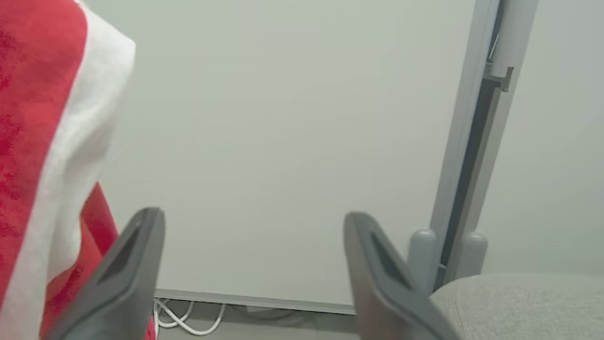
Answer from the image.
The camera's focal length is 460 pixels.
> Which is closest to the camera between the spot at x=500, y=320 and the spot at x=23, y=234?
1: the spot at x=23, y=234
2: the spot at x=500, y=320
1
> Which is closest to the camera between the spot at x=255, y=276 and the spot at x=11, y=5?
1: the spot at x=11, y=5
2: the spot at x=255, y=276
1
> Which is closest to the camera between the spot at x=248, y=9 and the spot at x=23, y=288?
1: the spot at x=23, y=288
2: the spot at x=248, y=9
1
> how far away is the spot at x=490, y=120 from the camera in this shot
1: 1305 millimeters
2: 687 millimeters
2
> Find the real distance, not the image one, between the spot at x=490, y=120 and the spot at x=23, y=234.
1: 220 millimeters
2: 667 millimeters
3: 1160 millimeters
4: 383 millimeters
2
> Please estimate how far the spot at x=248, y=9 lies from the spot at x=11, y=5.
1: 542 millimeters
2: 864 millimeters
1
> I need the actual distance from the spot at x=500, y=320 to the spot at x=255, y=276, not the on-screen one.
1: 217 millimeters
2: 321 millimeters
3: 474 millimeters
3
